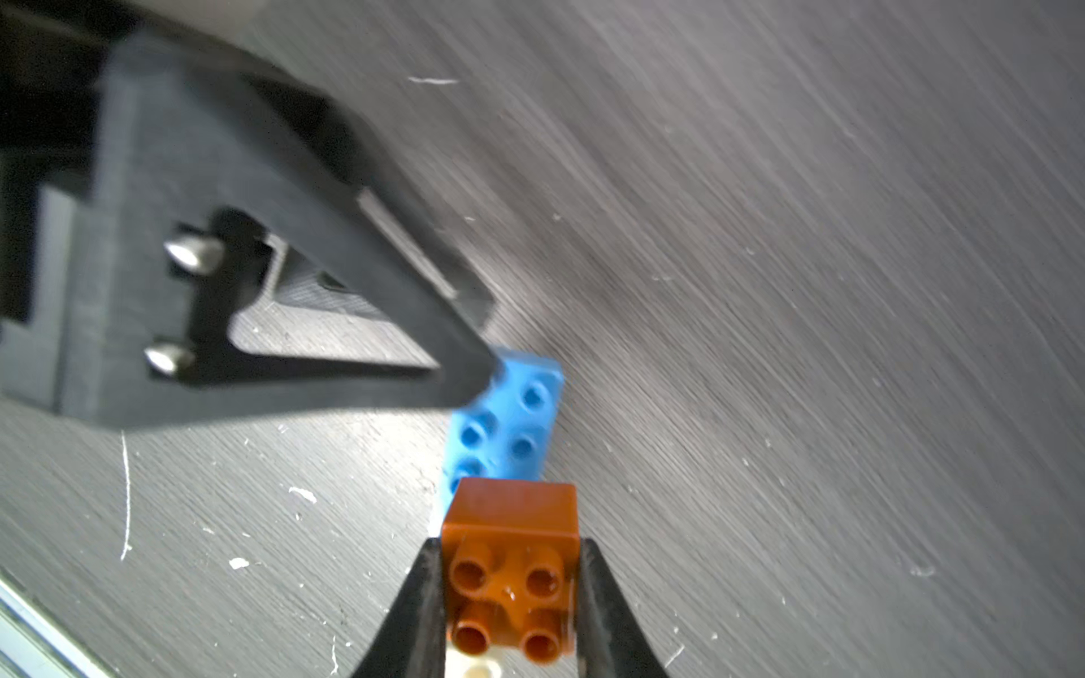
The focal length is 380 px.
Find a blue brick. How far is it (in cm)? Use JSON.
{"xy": [499, 431], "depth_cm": 12.2}
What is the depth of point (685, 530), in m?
0.203
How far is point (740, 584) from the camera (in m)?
0.206
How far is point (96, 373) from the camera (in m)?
0.070
